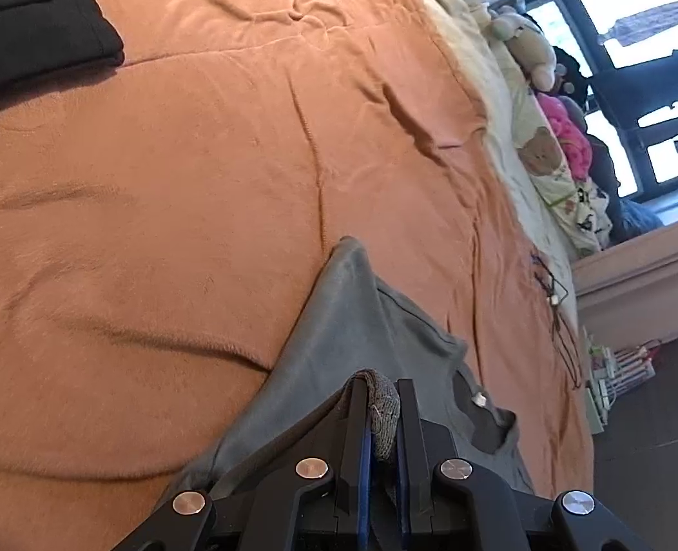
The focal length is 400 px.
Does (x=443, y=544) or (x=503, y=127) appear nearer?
(x=443, y=544)

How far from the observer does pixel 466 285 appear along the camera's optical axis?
0.536m

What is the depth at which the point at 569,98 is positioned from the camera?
1536mm

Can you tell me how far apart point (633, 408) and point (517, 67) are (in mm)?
1706

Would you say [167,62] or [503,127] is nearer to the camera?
[167,62]

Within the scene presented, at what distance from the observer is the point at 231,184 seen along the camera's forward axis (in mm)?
269

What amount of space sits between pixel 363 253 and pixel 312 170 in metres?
0.097

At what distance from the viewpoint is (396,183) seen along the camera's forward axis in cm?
47.7

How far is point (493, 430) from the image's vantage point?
442mm

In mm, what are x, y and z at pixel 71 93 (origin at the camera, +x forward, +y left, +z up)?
(179, 163, 108)

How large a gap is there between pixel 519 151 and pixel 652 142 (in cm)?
94.3

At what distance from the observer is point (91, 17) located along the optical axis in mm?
174

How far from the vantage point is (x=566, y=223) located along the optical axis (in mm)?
1566

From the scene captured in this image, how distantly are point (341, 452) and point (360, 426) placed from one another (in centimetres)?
1.3

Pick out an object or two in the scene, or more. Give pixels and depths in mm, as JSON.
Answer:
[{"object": "small grey shirt", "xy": [371, 330], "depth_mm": 320}, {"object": "orange blanket", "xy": [151, 195], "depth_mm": 212}]

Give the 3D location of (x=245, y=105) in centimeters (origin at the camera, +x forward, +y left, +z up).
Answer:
(30.8, 8.2, 14.3)

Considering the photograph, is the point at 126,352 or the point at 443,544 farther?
the point at 126,352

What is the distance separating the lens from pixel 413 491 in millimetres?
69
